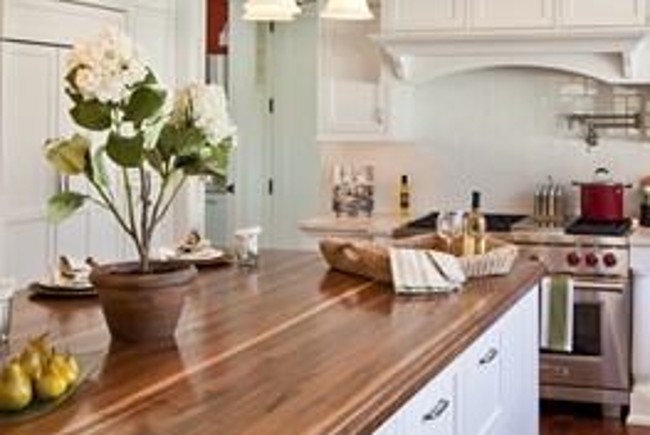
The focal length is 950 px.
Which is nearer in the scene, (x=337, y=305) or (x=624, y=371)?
(x=337, y=305)

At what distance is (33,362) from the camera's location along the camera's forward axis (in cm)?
169

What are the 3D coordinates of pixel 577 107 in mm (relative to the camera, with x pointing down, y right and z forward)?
(-604, 1385, 5097)

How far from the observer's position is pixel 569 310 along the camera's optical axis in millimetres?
4399

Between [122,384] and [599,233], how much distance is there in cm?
312

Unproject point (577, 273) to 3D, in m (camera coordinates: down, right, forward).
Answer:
(0.27, 1.21, 4.48)

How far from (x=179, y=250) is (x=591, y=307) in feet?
6.90

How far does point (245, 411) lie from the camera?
163cm

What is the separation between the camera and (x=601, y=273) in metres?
4.44

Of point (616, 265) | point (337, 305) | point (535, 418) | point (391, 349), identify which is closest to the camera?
point (391, 349)

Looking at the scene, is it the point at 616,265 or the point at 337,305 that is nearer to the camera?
the point at 337,305

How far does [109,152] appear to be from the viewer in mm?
1957

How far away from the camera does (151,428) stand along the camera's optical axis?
5.09ft

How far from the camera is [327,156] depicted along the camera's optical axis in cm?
568

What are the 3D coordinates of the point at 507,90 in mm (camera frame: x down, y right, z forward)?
(-714, 1028, 5237)

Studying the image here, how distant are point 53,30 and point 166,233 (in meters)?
1.51

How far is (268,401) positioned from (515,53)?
3528 millimetres

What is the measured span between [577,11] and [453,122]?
3.40ft

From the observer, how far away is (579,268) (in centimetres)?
447

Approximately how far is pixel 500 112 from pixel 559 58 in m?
0.58

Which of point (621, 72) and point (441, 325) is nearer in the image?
point (441, 325)

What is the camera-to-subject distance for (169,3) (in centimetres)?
581

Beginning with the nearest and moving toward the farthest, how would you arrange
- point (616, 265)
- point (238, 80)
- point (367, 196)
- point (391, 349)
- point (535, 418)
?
point (391, 349) < point (535, 418) < point (616, 265) < point (367, 196) < point (238, 80)
